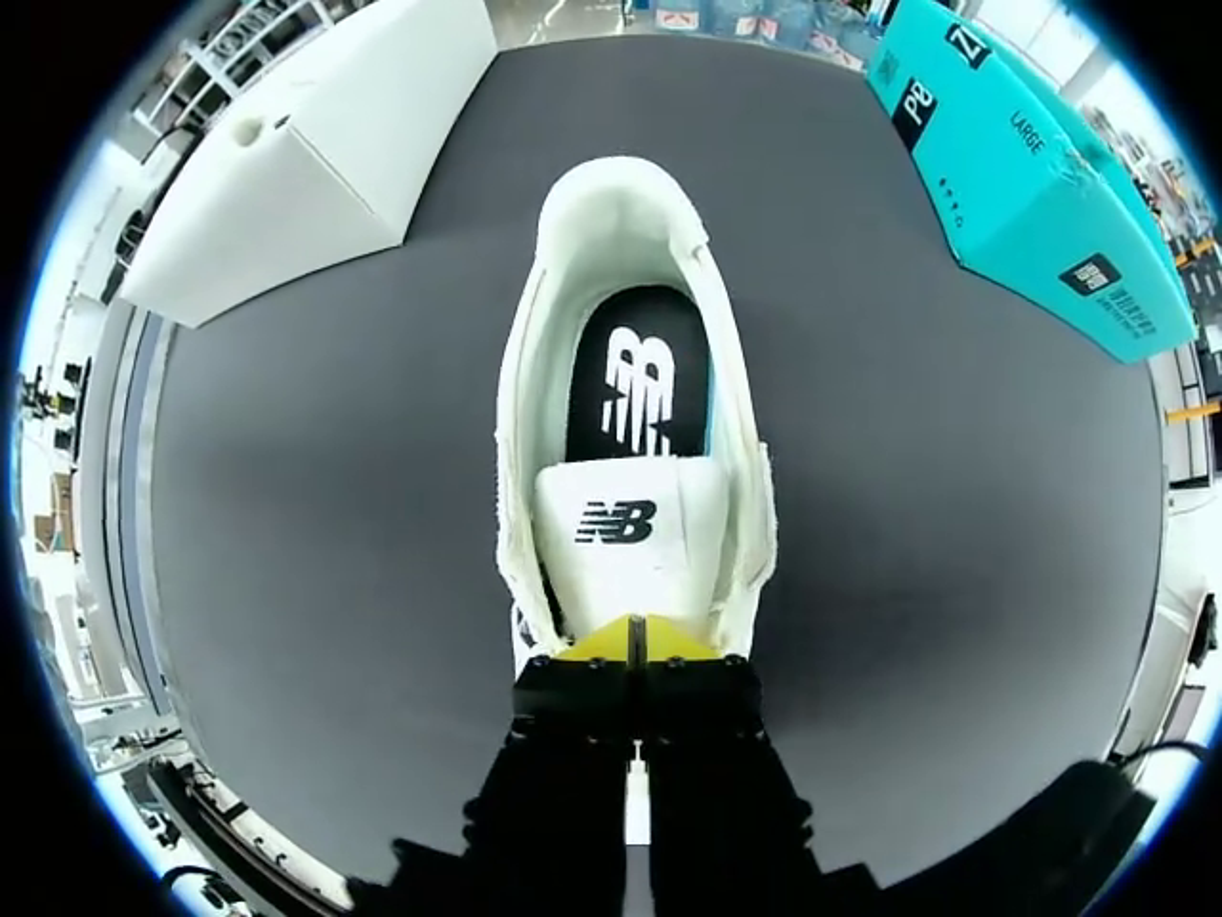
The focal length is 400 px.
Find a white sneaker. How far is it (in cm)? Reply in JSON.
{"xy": [634, 472], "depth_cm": 11.6}
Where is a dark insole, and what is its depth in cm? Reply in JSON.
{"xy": [638, 392], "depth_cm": 15.8}
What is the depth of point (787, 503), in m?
0.196
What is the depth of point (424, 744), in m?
0.190
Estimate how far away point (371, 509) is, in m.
0.201
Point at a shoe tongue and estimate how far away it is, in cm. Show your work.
Pixel: (631, 530)
Edges: (538, 549), (721, 543)
Size in the image = √((721 − 538)² + (549 − 543)²) = 183 px
Real size ≈ 5.4 cm
Distance from the camera = focal length × real size / size in the image = 400 × 5.4 / 183 = 11.8 cm
